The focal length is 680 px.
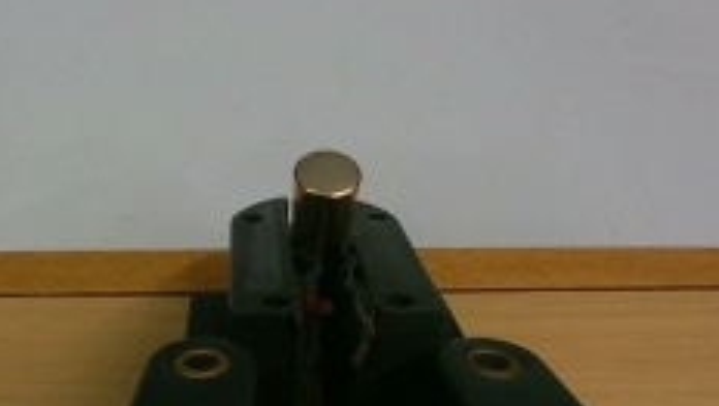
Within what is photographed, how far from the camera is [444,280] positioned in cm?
12.1

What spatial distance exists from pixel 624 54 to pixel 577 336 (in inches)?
4.36

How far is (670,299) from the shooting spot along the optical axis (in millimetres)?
126

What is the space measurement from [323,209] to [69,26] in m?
0.131

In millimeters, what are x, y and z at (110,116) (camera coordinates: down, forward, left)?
(-22, 159, 61)

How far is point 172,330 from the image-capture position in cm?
10.6

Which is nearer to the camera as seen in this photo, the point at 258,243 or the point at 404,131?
the point at 258,243

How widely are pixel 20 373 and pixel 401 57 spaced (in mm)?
129

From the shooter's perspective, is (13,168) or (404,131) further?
(404,131)

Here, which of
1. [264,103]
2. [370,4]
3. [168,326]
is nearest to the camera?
[168,326]

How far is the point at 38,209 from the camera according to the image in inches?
5.48

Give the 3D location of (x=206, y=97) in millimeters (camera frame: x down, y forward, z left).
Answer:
(-27, 168, 39)

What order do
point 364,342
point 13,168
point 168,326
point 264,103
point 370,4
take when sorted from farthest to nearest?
1. point 370,4
2. point 264,103
3. point 13,168
4. point 168,326
5. point 364,342

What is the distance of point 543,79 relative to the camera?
0.191m

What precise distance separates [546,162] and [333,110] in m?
0.053

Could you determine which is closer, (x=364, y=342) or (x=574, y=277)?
(x=364, y=342)

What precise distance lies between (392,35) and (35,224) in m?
0.109

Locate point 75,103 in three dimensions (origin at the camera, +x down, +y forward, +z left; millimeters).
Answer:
(-25, 160, 71)

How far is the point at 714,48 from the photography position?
0.687ft

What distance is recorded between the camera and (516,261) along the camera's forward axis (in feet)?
0.413

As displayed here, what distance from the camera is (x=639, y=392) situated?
114 mm

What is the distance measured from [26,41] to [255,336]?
139 millimetres

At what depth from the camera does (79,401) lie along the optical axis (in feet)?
0.314
